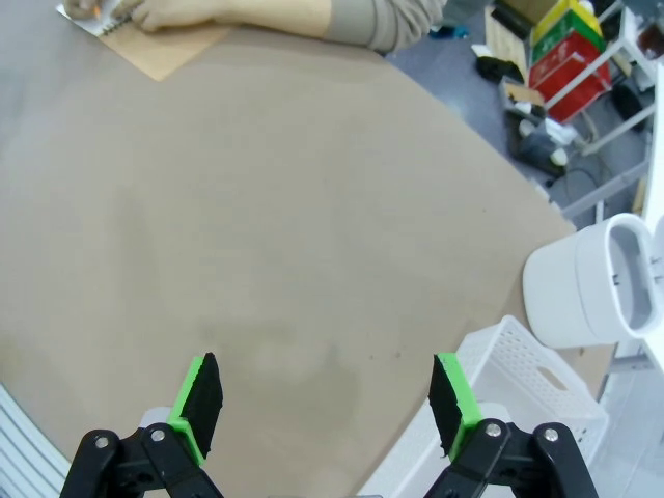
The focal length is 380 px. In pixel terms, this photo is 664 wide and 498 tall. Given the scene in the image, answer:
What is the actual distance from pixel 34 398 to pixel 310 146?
393mm

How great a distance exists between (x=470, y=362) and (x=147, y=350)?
0.978ft

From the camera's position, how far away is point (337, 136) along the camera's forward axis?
40.7 centimetres

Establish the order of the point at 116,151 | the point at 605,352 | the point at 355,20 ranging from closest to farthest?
the point at 116,151 → the point at 355,20 → the point at 605,352

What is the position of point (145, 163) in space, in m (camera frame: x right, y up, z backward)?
(-0.192, 0.097, -0.349)

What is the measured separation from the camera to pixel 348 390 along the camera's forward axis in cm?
34.3

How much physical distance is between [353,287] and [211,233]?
148 mm

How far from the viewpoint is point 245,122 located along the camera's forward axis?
385mm

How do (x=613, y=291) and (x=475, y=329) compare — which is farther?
(x=475, y=329)

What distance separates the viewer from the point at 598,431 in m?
0.32

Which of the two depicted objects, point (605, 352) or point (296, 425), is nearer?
point (296, 425)

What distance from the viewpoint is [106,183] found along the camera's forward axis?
0.33 metres

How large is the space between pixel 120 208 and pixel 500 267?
1.383 feet

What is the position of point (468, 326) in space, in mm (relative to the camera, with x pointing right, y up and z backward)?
(148, -75, -388)

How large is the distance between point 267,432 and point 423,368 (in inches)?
6.56

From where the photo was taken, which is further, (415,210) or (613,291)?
(415,210)

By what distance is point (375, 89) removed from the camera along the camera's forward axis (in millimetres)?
437

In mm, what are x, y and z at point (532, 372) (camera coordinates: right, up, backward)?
(214, -123, -351)

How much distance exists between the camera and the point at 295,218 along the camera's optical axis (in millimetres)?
372

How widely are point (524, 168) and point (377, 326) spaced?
1.64 m

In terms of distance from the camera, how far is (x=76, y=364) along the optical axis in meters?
0.29

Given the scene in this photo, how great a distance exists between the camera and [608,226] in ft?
0.99

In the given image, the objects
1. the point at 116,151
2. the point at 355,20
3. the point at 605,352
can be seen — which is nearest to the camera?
the point at 116,151
